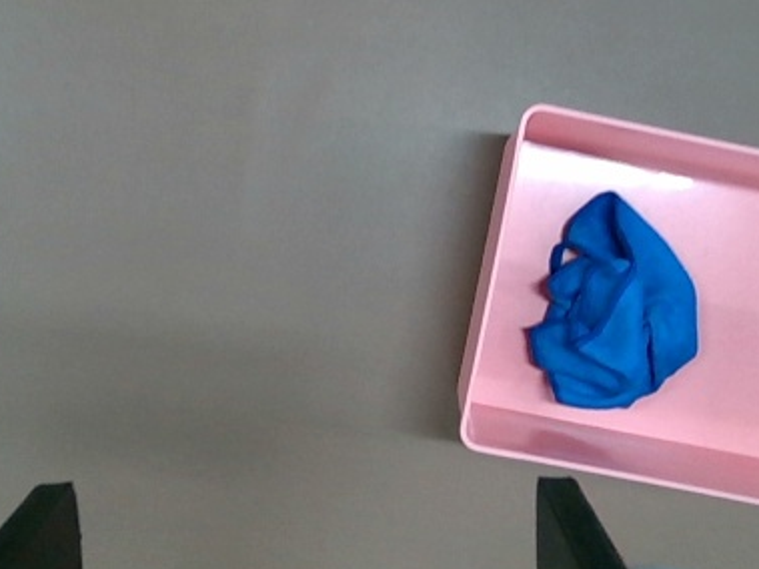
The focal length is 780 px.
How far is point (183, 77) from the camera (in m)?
0.634
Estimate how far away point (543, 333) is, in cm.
61.8
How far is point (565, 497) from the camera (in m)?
0.137
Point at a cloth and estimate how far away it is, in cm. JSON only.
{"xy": [615, 337], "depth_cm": 58.1}
